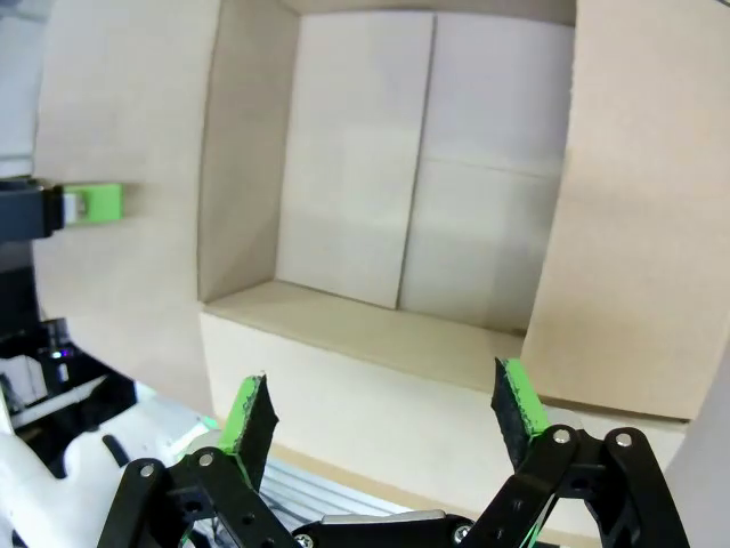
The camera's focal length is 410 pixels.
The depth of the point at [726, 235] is 5.7 in.
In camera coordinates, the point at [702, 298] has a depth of 6.2 in.
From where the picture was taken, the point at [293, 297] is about 14.2 in away.
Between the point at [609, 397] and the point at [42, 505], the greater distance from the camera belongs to the point at [42, 505].
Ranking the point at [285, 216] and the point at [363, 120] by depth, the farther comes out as the point at [285, 216].
